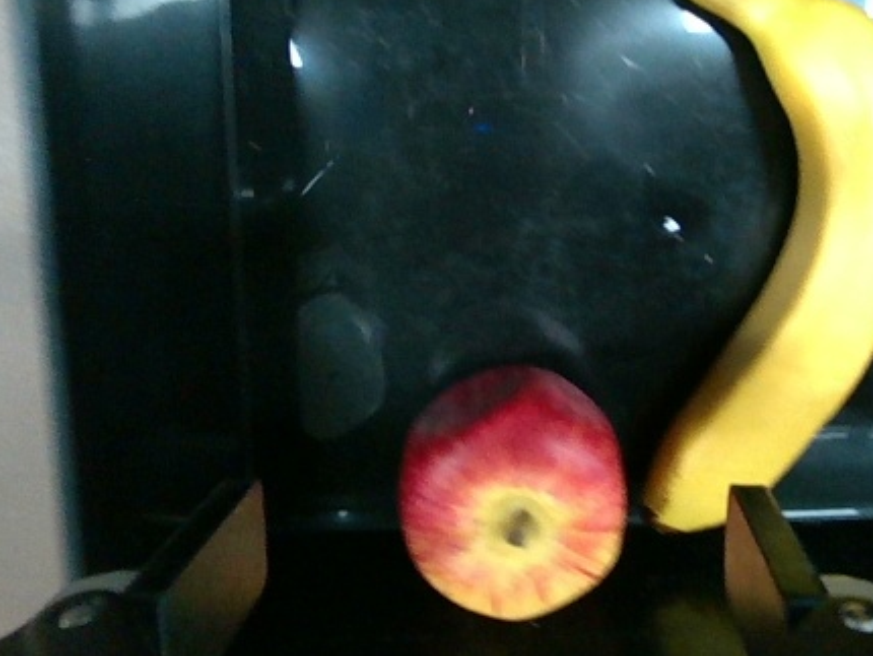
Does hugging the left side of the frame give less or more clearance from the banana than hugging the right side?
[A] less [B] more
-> B
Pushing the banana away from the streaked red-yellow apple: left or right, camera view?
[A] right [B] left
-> A
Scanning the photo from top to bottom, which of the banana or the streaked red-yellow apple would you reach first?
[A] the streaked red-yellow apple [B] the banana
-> B
